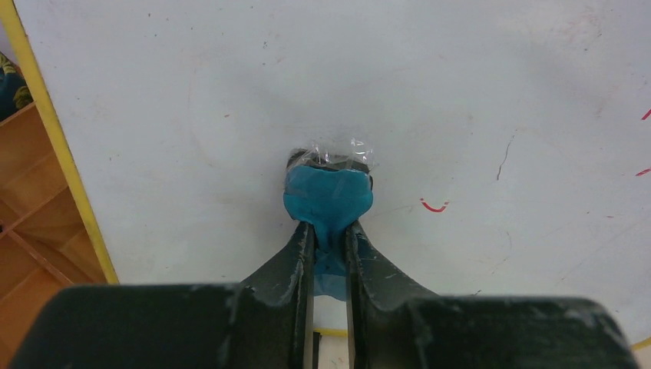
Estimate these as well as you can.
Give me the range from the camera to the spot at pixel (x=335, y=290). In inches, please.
Around 5.5 inches
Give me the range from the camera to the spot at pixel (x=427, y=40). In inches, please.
Around 5.2 inches
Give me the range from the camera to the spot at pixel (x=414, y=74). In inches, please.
Around 5.4 inches
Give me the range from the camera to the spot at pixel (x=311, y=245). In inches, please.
Around 4.6 inches
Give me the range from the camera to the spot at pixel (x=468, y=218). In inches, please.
Around 6.7 inches
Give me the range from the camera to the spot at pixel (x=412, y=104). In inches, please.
Around 5.7 inches
